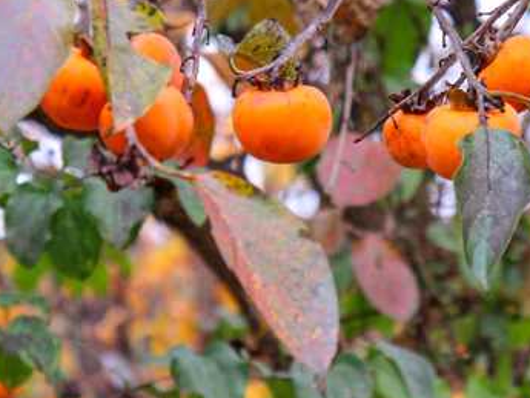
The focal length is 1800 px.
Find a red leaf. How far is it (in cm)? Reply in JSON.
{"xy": [275, 266], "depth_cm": 94.0}
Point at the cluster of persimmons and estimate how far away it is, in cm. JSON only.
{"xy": [523, 83], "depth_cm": 106.1}
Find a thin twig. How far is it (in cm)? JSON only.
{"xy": [321, 16], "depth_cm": 104.6}
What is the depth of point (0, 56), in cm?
91.2
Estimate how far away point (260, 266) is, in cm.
93.7
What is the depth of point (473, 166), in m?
0.976
